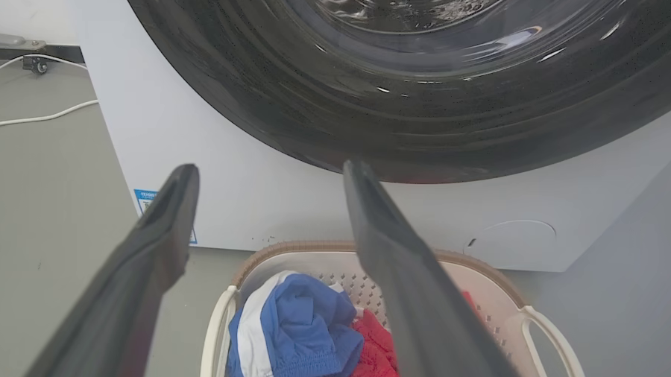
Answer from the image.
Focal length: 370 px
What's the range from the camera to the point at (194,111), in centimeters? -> About 35.0 cm from the camera.
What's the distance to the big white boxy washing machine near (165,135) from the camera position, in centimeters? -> 37.3 cm from the camera.
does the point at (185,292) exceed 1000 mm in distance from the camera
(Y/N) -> N
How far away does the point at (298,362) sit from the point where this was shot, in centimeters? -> The camera is 33.5 cm from the point at (298,362).
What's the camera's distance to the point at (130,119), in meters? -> It's roughly 0.356 m from the lens.
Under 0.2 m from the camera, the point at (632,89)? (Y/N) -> N
